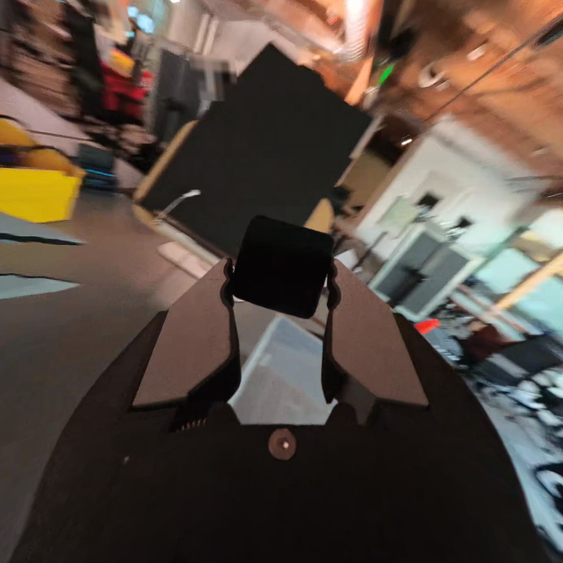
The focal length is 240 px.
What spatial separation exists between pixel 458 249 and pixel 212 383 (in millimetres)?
952

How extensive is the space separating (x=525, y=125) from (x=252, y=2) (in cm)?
514.9

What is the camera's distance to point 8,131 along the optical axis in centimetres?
41.3

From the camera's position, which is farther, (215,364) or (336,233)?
(336,233)

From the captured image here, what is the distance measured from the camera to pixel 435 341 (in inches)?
135.07

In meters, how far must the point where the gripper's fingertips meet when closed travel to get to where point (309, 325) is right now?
0.473

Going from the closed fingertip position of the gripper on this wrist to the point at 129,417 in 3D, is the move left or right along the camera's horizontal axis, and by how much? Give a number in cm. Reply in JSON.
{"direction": "left", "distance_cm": 3.7}

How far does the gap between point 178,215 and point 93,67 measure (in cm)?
258.6

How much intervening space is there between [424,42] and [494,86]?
1.298 metres

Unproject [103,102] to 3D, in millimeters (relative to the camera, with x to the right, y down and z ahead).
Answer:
(-1526, -1531, 2023)

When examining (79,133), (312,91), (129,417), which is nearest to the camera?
(129,417)

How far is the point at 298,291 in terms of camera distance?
0.431 feet

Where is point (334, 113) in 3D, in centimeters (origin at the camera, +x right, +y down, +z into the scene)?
(11.5, -36.3, 51.0)

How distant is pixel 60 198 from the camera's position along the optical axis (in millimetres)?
408

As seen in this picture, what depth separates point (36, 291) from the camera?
0.223 meters

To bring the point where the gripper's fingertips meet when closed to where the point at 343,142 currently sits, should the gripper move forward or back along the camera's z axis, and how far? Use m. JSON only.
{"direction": "forward", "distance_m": 0.349}

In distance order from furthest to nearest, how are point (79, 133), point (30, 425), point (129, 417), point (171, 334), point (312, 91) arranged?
point (79, 133), point (312, 91), point (30, 425), point (171, 334), point (129, 417)

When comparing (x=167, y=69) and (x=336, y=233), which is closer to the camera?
(x=167, y=69)

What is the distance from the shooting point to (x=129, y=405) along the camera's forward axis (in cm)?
6.0

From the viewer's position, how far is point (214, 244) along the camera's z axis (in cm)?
44.9

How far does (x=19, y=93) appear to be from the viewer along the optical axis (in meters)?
0.758

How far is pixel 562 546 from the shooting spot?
5.001ft

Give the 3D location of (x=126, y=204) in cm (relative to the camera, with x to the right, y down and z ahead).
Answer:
(-39.0, -19.3, 59.3)

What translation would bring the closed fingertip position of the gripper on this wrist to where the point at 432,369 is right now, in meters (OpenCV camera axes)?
(0.045, 0.040, -0.082)

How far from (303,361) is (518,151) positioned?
7158mm

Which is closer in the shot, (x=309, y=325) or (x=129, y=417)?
(x=129, y=417)

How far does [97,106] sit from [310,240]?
293.1 centimetres
